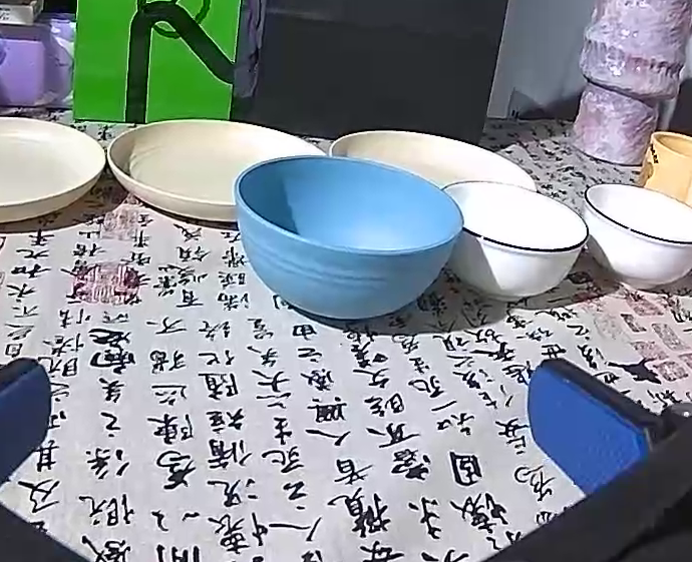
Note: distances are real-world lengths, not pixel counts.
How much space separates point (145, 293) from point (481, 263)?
0.23 m

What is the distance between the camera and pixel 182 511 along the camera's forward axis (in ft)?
1.08

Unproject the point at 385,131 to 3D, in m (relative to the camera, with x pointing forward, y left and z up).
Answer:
(0.773, -0.042, 0.155)

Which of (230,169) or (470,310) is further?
(230,169)

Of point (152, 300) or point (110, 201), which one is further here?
point (110, 201)

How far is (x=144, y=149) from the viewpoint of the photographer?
67.6 centimetres

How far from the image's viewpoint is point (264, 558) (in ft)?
1.02

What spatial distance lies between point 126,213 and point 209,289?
0.408 ft

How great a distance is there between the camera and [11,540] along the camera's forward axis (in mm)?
67

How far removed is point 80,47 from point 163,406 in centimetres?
48.9

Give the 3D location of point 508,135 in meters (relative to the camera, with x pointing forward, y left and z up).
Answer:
(0.932, -0.210, 0.182)

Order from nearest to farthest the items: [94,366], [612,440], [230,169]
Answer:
1. [612,440]
2. [94,366]
3. [230,169]

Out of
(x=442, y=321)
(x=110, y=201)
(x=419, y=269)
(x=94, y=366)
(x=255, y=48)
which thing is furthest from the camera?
(x=255, y=48)

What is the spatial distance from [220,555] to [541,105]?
1702mm

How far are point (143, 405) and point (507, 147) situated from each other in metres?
0.63

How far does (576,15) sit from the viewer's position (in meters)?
1.64

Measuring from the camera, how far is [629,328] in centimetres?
53.9

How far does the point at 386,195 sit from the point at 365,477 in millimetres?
240

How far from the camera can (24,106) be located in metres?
0.76

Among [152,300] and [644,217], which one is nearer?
[152,300]

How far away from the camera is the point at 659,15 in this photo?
2.644 ft

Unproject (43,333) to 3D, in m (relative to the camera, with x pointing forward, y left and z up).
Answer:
(0.425, 0.180, -0.035)

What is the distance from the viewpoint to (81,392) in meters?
0.39
